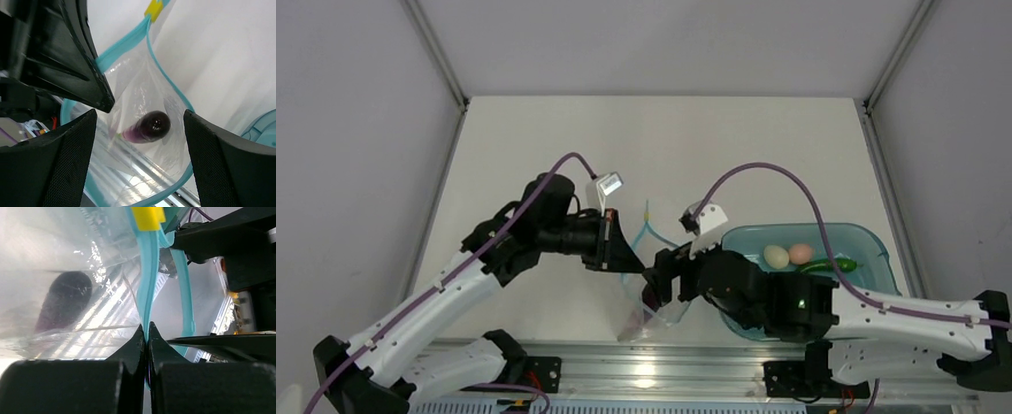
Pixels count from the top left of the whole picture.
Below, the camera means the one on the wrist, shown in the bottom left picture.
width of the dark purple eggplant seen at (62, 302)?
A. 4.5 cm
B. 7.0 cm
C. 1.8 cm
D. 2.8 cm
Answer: B.
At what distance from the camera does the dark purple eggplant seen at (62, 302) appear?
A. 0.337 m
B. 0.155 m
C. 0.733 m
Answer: A.
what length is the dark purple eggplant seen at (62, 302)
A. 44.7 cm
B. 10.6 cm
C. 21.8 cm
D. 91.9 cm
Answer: B.
